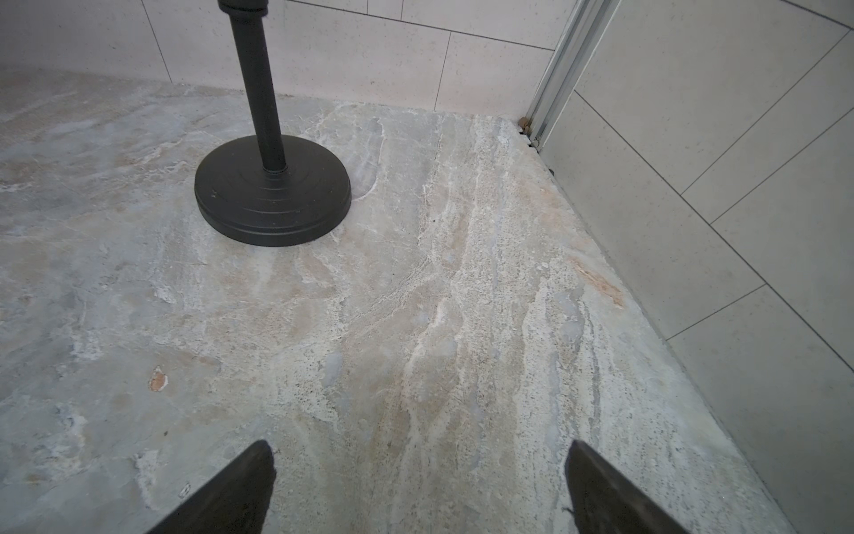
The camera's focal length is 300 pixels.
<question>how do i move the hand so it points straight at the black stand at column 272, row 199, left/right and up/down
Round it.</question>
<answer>4 in to the left / 2 in up.</answer>
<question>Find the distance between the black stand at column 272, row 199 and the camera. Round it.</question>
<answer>Approximately 9 in.</answer>
